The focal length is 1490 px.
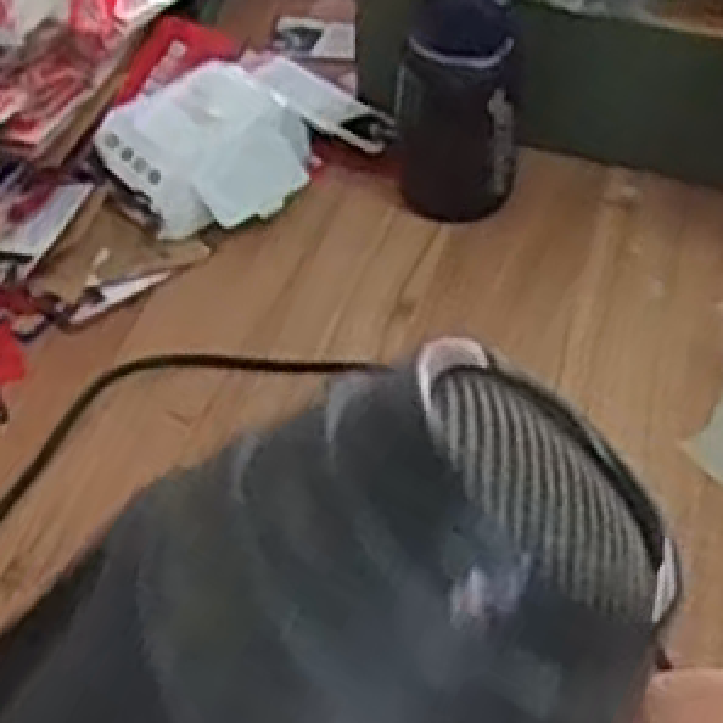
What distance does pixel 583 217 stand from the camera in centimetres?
116.8

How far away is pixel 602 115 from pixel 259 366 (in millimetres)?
363

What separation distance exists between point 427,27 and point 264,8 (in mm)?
364

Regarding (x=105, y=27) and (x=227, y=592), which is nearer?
(x=227, y=592)

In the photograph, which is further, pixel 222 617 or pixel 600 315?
pixel 600 315

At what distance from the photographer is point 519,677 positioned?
0.187 m

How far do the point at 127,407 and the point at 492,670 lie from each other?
84.5cm

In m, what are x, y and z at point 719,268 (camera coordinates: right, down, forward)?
(0.269, -0.069, 1.116)

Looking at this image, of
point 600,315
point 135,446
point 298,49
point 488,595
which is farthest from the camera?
point 298,49

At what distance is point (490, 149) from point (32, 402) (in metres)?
0.386

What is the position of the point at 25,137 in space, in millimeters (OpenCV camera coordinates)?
(-242, -161, 1110)

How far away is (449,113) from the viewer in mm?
1124

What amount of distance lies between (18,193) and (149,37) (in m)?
0.237

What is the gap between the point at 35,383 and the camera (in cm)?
104.8

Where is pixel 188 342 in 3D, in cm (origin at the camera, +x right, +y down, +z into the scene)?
(-12.5, -1.3, 109.5)

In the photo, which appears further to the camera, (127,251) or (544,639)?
(127,251)

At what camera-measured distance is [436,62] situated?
3.608 feet

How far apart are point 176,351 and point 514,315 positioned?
24.4 cm

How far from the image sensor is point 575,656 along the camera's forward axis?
0.189m

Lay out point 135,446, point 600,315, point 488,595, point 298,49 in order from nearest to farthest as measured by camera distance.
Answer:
point 488,595 → point 135,446 → point 600,315 → point 298,49

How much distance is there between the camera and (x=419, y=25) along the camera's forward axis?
1.100 metres

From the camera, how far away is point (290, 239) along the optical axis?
3.738 feet

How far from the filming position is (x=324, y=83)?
1271 mm
